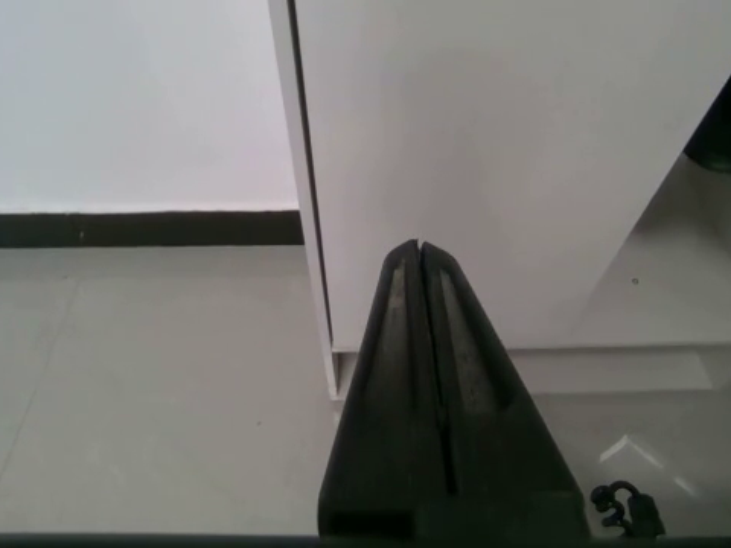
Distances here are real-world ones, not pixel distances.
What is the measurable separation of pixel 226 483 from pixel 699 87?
532mm

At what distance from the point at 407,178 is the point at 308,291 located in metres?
0.38

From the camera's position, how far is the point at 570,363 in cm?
58.9

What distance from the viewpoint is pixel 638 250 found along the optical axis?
53.9cm

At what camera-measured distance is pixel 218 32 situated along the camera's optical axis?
0.49 meters

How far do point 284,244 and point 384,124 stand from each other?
17.36 inches

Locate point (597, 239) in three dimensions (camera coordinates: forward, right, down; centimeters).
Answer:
(36.0, 17.0, -2.5)

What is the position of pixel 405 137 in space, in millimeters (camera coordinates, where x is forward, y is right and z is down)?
(285, 23, -78)

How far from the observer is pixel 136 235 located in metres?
0.68

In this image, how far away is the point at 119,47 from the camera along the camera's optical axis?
0.50m

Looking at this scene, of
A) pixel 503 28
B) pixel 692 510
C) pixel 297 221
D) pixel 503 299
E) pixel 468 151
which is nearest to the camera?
pixel 503 28

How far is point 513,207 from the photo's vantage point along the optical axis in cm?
33.2

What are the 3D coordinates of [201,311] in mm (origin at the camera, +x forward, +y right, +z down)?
(643, -212, 48)

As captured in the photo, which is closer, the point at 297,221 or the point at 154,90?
the point at 154,90

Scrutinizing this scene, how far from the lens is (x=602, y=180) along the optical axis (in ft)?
1.03

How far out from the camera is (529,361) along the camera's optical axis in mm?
586

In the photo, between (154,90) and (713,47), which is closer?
(713,47)

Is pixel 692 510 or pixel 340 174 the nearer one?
pixel 340 174

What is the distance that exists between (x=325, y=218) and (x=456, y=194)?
0.09 m

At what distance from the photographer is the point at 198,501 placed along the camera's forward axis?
51.6 cm

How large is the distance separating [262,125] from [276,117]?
0.77 inches

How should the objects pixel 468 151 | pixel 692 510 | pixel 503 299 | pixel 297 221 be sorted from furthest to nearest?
pixel 297 221 > pixel 692 510 > pixel 503 299 > pixel 468 151

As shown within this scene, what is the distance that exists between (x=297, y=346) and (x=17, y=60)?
41.9cm
